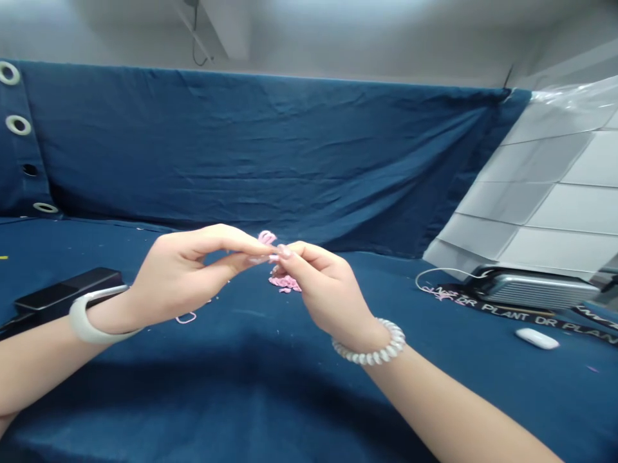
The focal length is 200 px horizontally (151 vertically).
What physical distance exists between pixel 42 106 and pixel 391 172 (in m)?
1.106

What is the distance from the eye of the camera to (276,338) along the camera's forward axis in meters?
0.324

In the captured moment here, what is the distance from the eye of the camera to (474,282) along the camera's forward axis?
62.1 centimetres

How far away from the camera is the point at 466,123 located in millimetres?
650

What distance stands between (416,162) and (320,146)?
285mm

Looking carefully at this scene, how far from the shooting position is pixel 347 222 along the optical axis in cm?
74.1

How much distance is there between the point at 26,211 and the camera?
1.855 feet

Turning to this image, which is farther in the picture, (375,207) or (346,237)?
(346,237)

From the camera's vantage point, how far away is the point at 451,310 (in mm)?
555

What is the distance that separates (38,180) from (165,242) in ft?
3.225

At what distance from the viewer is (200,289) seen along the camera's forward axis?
0.403ft

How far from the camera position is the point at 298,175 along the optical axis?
2.157 ft

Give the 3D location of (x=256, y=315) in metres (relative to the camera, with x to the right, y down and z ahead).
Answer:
(-0.096, 0.205, 0.361)

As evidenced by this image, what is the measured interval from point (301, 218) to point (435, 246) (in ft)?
1.669

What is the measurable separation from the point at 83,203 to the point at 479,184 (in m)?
1.323

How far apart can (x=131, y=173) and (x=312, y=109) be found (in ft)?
2.050

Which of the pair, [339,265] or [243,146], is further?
[243,146]

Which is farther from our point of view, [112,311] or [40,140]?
[40,140]

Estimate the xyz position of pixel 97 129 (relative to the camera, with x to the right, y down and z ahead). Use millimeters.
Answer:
(-659, -433, 501)

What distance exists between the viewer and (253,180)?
2.119ft

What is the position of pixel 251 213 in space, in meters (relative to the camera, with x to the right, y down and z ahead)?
(-0.205, -0.086, 0.699)
